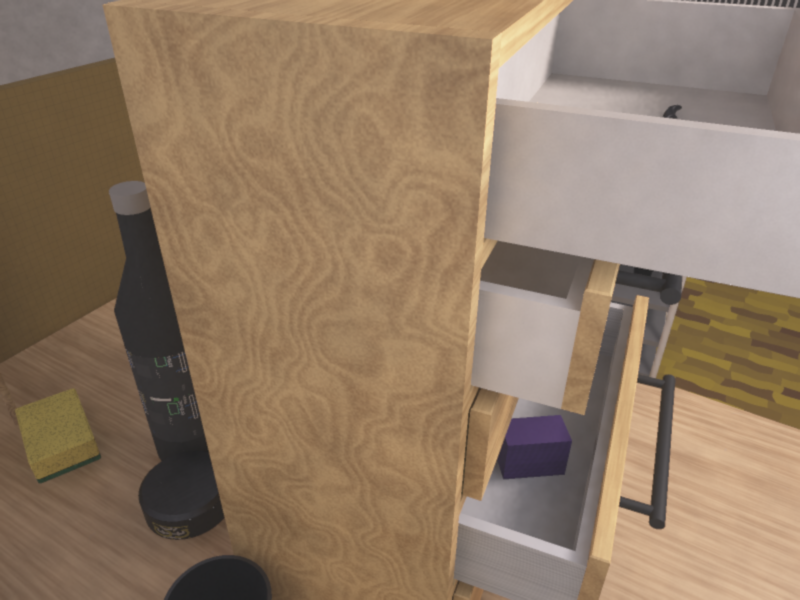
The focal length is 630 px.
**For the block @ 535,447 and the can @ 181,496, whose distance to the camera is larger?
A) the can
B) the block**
A) the can

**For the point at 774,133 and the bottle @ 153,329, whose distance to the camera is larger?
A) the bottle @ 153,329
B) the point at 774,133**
A) the bottle @ 153,329

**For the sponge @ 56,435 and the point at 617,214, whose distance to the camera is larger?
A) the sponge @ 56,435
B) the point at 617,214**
A) the sponge @ 56,435

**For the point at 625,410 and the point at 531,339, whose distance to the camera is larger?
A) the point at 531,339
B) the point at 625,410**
B) the point at 625,410

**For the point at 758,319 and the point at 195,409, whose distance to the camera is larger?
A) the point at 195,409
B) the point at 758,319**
B) the point at 758,319

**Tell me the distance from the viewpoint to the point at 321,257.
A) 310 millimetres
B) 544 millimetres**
A) 310 millimetres

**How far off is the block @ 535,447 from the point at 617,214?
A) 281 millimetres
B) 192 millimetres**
A) 281 millimetres

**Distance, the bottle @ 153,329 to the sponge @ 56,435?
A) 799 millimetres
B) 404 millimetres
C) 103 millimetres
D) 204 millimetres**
D) 204 millimetres

